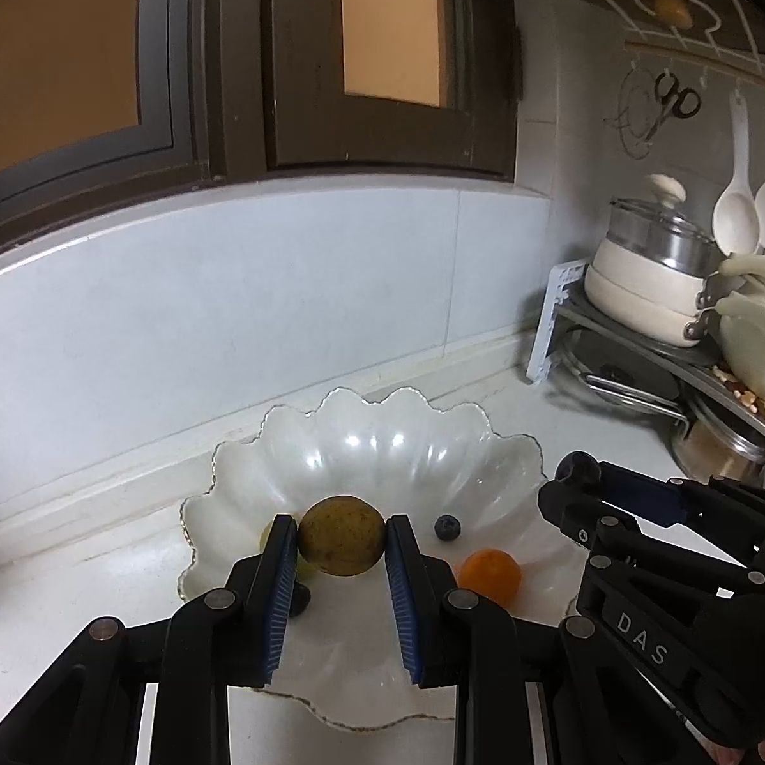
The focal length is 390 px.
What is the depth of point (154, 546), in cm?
30.5
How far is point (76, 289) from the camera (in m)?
0.217
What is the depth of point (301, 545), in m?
0.113
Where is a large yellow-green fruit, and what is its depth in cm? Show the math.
Position in the image: (343, 529)
Edge pixels: (341, 495), (341, 575)
Apparent size = 575 − 495 = 80 px
True size ≈ 2.4 cm
Depth = focal length × true size / apparent size = 390 × 2.4 / 80 = 11.7 cm
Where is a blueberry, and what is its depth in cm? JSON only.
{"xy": [446, 526], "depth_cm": 29.6}
